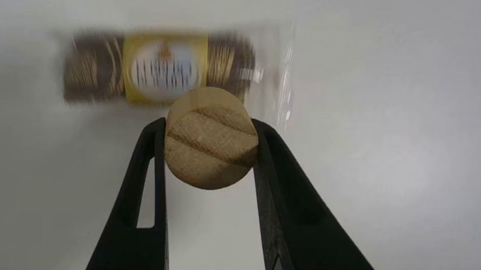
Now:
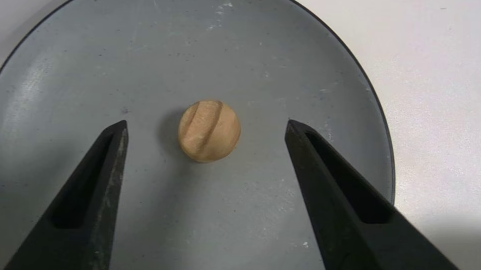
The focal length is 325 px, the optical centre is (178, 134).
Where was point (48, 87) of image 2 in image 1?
out of view
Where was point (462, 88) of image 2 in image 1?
out of view
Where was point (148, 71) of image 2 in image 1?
out of view
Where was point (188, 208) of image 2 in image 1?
out of view
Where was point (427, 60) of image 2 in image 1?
out of view
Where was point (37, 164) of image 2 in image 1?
out of view
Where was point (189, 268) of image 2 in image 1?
out of view
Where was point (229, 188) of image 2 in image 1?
out of view
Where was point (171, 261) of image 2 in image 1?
out of view
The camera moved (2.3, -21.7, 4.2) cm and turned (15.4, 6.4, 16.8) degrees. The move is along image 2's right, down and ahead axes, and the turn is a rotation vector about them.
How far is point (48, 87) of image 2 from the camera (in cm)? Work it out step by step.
Match in image 1: out of view, so can't triangulate
Depth by eye ≈ 20.2 cm
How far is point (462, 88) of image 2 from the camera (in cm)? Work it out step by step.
Match in image 1: out of view, so can't triangulate
Depth by eye ≈ 20.9 cm
